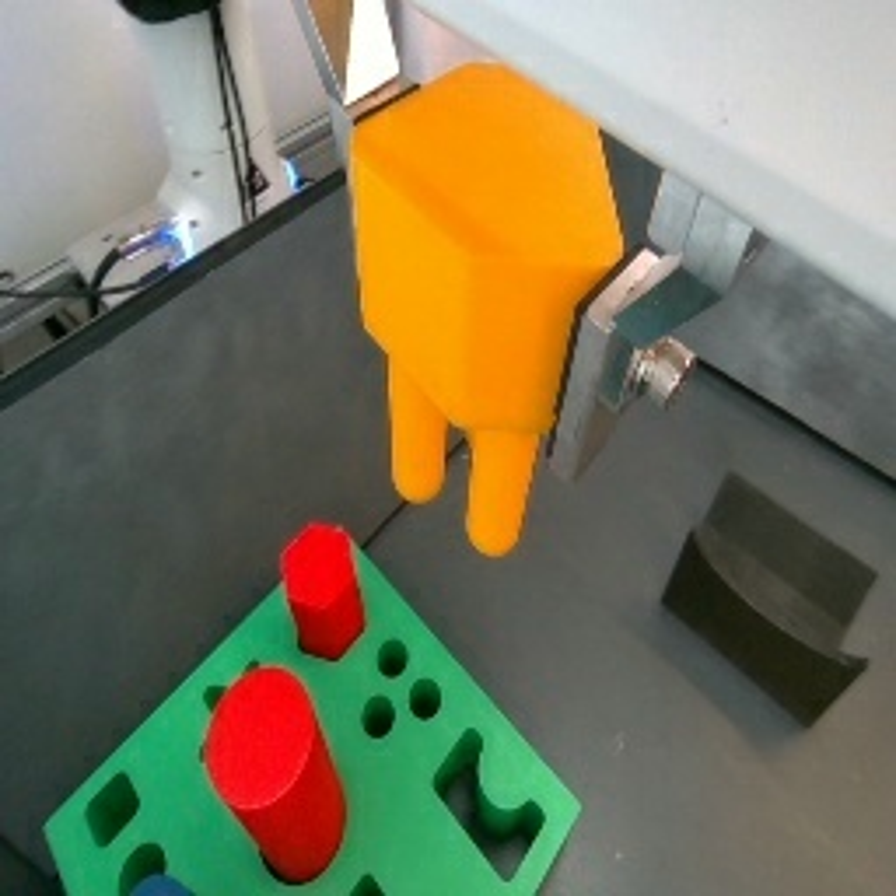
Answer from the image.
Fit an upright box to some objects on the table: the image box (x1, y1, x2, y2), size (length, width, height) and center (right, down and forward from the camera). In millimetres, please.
- black curved block: [662, 476, 875, 724], [118, 109, 64], [252, 76, 426] mm

